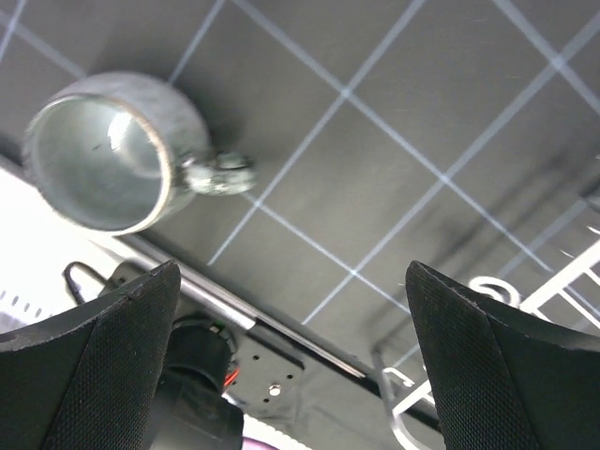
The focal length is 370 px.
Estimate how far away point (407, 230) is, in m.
0.31
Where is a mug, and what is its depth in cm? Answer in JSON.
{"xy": [117, 152], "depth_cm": 28.2}
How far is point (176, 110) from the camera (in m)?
0.22
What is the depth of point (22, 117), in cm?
27.4
